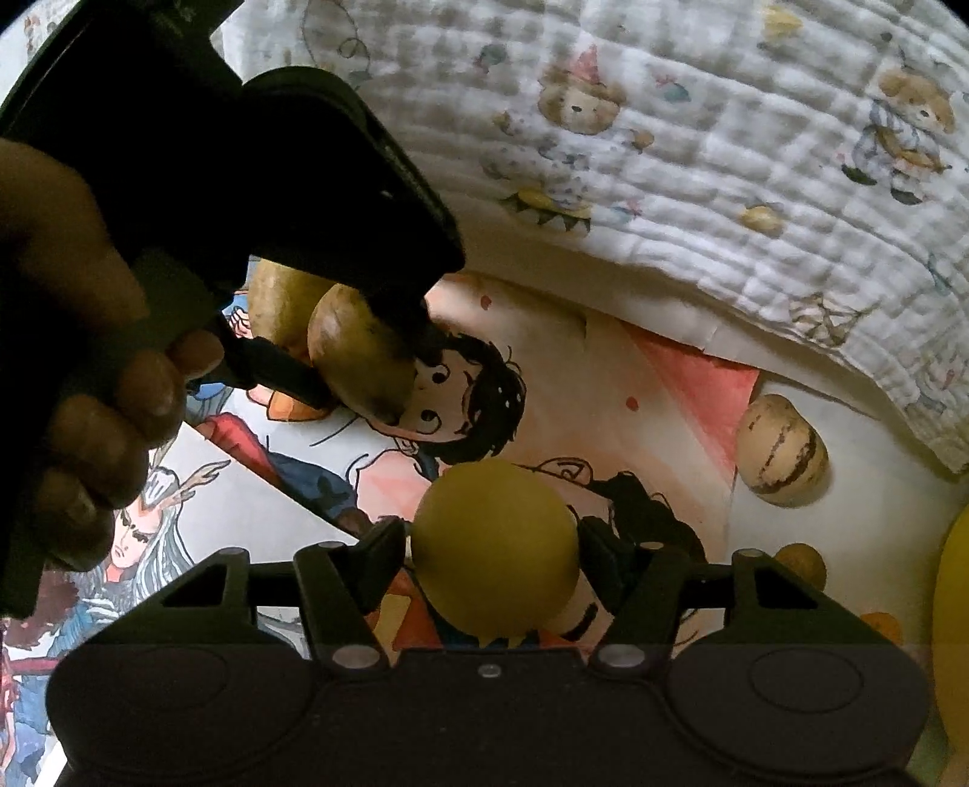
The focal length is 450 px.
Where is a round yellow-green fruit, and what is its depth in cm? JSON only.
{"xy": [494, 545], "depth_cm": 11.4}
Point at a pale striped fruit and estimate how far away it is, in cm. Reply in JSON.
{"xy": [782, 451], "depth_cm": 16.4}
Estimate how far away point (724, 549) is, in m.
0.176
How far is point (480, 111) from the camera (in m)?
0.139
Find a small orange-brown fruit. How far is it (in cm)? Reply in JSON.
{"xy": [803, 563], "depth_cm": 15.0}
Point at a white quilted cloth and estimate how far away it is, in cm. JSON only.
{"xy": [697, 152], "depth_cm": 12.8}
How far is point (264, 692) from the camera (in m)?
0.044
